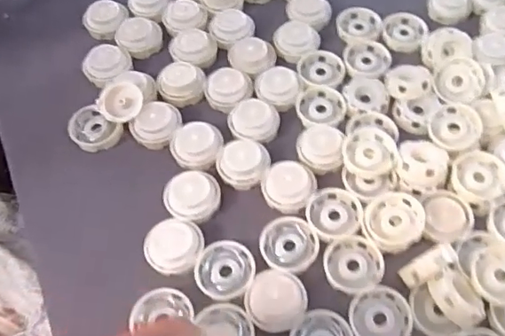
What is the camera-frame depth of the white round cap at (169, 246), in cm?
55.9
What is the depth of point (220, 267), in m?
0.548
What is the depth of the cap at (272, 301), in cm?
52.7
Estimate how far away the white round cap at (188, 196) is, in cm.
59.2
